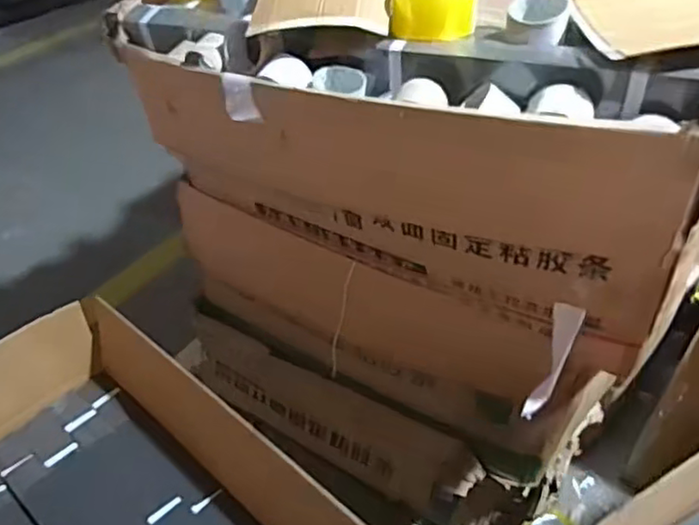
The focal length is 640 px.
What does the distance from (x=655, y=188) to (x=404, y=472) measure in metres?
1.095

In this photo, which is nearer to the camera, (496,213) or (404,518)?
(496,213)

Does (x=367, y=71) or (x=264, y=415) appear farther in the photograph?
(x=264, y=415)

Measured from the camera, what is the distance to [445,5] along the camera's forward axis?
990mm

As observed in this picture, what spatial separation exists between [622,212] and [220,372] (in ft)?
4.333

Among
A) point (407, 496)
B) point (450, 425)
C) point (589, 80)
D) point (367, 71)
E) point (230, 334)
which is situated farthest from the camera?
point (230, 334)

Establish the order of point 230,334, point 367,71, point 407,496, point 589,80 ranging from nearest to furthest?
point 589,80
point 367,71
point 407,496
point 230,334

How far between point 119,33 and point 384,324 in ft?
2.631

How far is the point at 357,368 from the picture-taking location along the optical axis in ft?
4.797

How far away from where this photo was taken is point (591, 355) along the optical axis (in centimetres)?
110.4

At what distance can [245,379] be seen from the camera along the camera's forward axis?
6.026 feet

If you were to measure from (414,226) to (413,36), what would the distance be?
29.4 centimetres

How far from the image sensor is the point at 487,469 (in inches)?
58.95

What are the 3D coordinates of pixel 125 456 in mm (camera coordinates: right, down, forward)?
(-491, 425, 1333)

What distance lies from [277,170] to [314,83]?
178 millimetres

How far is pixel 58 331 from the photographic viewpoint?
4.607 feet

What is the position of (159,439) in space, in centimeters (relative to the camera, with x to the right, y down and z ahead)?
(-42.7, 39.7, 137.5)

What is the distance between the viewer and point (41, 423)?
4.458 feet

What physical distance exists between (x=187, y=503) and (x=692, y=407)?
1.214 m

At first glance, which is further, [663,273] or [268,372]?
[268,372]

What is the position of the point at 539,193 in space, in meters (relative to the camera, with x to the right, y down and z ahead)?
(0.259, -0.094, 0.919)

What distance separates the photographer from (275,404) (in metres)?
1.817

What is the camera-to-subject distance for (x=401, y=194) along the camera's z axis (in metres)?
1.051
